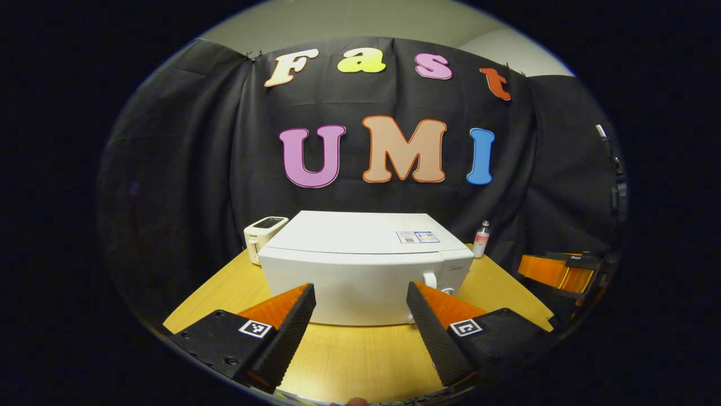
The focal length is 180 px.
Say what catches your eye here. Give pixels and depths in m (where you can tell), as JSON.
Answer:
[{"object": "microwave", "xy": [360, 265], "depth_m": 0.267}, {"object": "toaster", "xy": [263, 237], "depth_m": 0.555}, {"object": "wooden table", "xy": [360, 361]}]

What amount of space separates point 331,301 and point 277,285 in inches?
4.19

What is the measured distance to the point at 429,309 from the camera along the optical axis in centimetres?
9.4

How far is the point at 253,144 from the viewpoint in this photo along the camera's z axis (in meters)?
0.741

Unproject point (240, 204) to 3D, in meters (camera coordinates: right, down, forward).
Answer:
(-0.632, -0.010, 0.795)

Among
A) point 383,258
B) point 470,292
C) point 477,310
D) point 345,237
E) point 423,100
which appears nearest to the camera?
point 477,310

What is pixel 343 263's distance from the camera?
0.266m

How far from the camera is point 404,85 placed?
0.620 meters

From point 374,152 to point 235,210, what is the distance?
0.786 m

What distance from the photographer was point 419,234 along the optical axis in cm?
37.5

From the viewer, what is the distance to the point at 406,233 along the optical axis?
38.3 centimetres

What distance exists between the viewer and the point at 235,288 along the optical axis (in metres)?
0.410

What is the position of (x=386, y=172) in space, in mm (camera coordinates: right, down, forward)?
(107, -159, 727)

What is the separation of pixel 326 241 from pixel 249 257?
0.515m

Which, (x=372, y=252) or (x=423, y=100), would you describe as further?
(x=423, y=100)

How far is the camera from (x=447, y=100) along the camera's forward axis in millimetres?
595

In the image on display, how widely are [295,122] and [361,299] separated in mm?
824

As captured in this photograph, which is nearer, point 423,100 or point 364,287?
point 364,287
